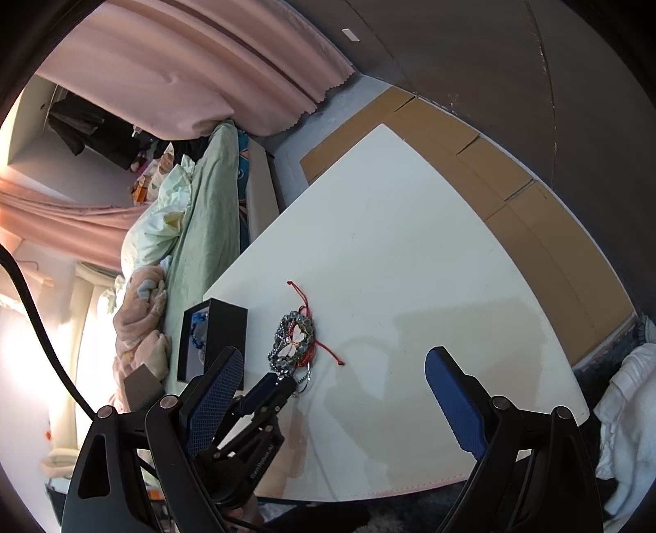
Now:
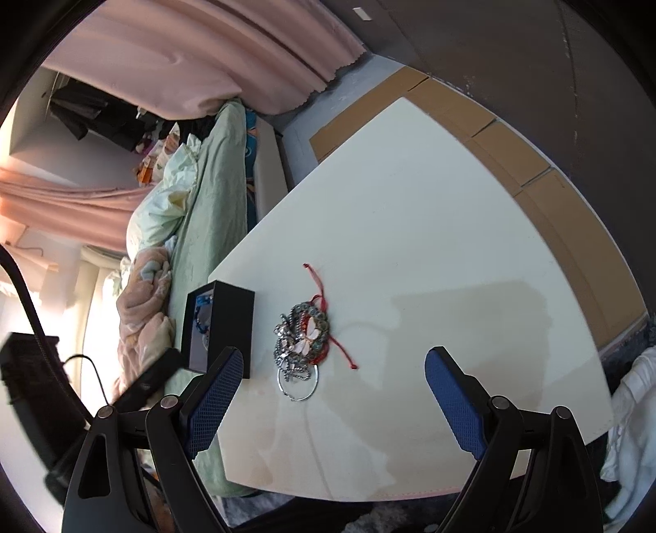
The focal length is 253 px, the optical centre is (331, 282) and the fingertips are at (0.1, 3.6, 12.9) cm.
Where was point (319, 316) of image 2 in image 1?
[305, 321]
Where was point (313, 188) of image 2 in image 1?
[302, 210]
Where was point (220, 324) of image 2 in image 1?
[215, 339]
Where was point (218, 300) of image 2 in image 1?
[213, 317]
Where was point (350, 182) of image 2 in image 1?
[334, 205]
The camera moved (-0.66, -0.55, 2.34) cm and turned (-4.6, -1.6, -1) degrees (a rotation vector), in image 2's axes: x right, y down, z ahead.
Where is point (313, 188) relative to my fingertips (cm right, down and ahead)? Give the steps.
Same point in image 1: (302, 210)
Lens distortion: small
Corrected for the turn = (302, 210) rotated by (4.6, 1.6, 1) degrees = (310, 187)
Disparity in x = 310 − 313 = -3 px, too small to triangulate
Depth ≈ 29.2 cm
Right of the camera ≈ -2.2 cm
Down from the camera ≈ -11.4 cm
From the fingertips = (right, down, depth) − fingertips = (-2.2, -11.4, 29.2) − (0.1, 3.6, 12.9) = (-2.3, -15.0, 16.3) cm
Would closing now pinch that exact spot? no
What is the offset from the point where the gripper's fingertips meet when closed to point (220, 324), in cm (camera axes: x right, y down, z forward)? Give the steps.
Same point in image 1: (215, 339)
Lens distortion: too large to triangulate
Depth ≈ 27.0 cm
Right of the camera ≈ -12.9 cm
Down from the camera ≈ 4.9 cm
From the fingertips = (right, down, depth) − fingertips = (-12.9, 4.9, 27.0) − (0.1, 3.6, 12.9) = (-13.0, 1.3, 14.1) cm
Would closing now pinch that exact spot? no
